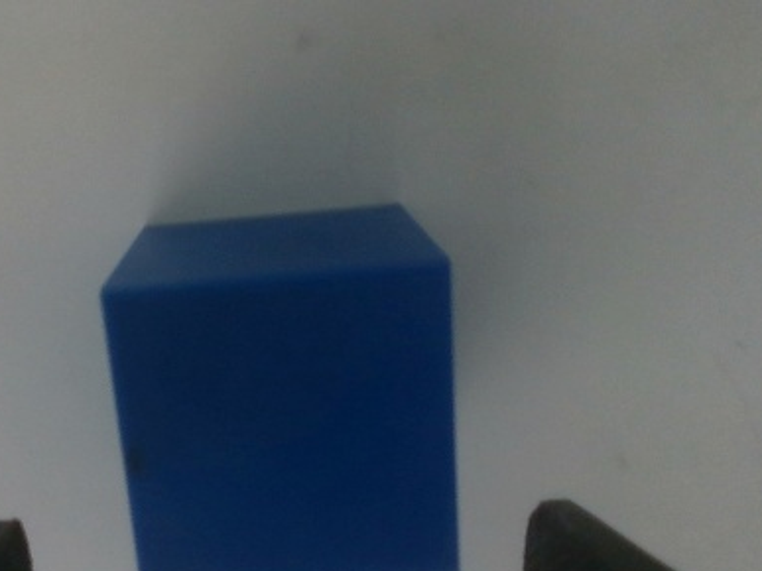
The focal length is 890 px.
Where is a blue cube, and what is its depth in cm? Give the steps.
Location: (276, 314)
Edge pixels: (118, 412), (452, 387)
Size in pixels = √((452 − 118)² + (412 − 387)²) = 335 px
True size ≈ 5.1 cm
Distance = focal length × true size / size in pixels = 890 × 5.1 / 335 = 13.5 cm
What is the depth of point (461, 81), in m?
0.17
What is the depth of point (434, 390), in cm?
13.6
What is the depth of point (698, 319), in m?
0.18
